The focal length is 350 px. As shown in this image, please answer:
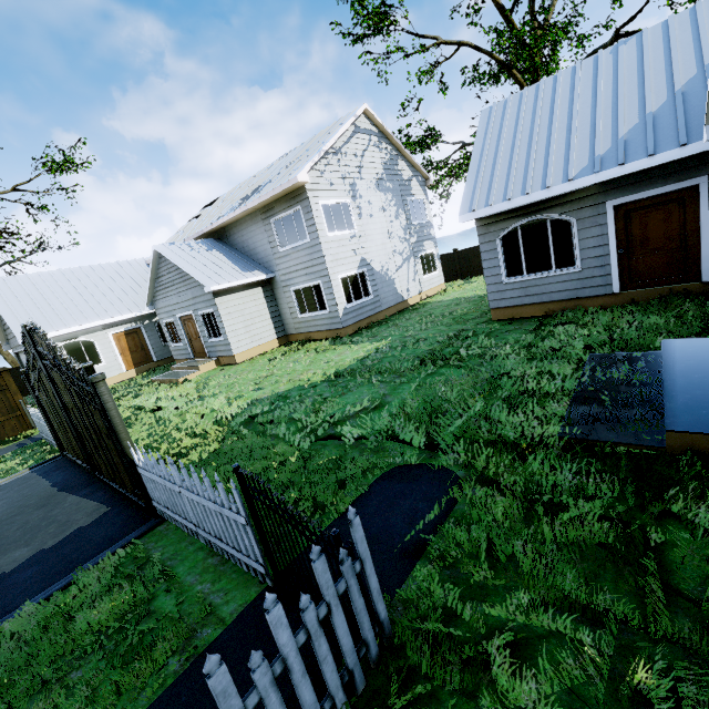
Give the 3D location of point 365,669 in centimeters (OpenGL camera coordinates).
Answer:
(8, -234, -263)

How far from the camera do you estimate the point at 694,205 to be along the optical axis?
25.3ft

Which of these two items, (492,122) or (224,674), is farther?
(492,122)

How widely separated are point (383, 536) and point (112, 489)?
6.05 metres

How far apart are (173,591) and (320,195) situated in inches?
537

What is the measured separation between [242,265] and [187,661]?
15.2m

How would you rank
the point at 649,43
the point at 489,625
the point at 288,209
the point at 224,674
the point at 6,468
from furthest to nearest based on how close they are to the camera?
the point at 288,209
the point at 6,468
the point at 649,43
the point at 489,625
the point at 224,674

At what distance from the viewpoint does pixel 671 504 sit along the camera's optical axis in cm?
325

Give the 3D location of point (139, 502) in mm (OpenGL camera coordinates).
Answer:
(-3597, -2469, -5918)

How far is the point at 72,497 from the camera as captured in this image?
7.10 metres

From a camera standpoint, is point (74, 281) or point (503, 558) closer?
point (503, 558)

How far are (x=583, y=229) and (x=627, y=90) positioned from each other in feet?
11.2

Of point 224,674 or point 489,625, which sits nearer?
point 224,674

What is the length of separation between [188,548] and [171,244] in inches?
600

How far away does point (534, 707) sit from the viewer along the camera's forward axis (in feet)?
7.05

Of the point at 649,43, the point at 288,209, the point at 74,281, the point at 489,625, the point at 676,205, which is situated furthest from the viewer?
the point at 74,281

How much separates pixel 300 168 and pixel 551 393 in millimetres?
12198

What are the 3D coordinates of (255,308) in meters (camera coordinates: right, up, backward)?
(-4.51, 2.09, -16.11)

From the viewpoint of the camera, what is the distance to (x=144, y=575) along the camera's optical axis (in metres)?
4.33

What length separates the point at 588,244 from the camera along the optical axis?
902 cm

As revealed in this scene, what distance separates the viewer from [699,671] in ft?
6.61

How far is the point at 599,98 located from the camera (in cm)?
902

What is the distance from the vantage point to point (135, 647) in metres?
3.34
